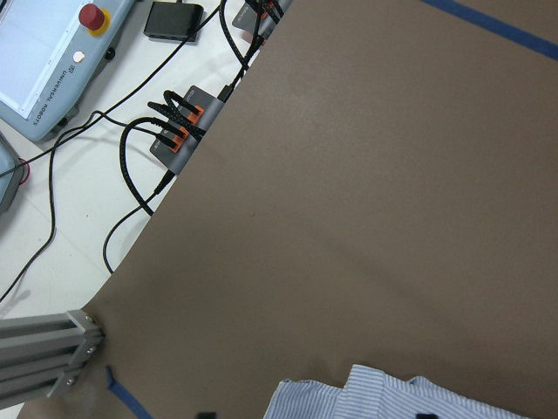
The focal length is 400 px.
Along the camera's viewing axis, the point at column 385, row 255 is 0.289 m out.
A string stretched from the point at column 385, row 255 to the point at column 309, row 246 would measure 0.056 m.
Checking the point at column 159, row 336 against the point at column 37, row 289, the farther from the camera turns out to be the point at column 37, row 289.
